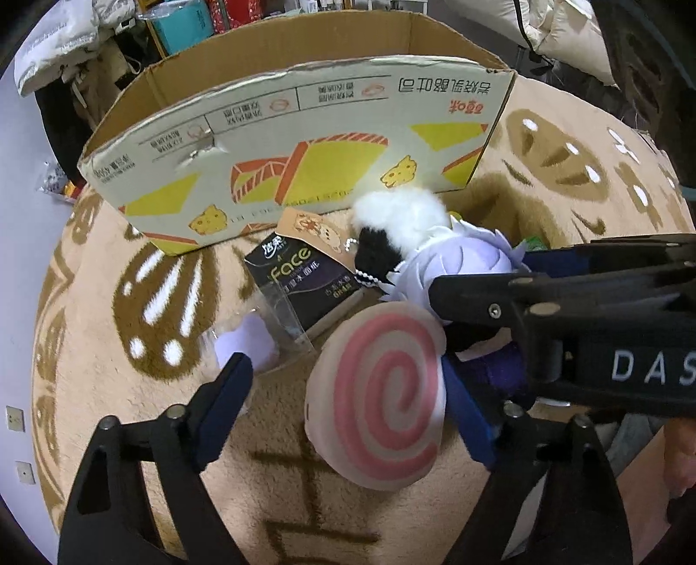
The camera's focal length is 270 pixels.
Operator: The surface at (373,445) is it farther from camera than the surface at (419,226)? (yes/no)
Robot: no
Operator: Tell me how far into the scene the surface at (316,92) sits, measured from the camera. Tell me briefly.
Robot: The depth is 9.4cm.
Operator: What depth does the camera see the surface at (356,243) at? Tell me briefly.
Robot: About 16.8cm.
Operator: What's farther from the viewpoint: the surface at (460,263) or the surface at (341,211)? Tell me briefly.
Robot: Looks like the surface at (341,211).
Operator: From the camera, how far is the surface at (356,221)? Tell me briefly.
Robot: 14.8cm or so.
Operator: Report the point-to-point distance between the surface at (419,226) and the surface at (341,211). Tell me briefly.
Robot: My estimate is 7.0cm.
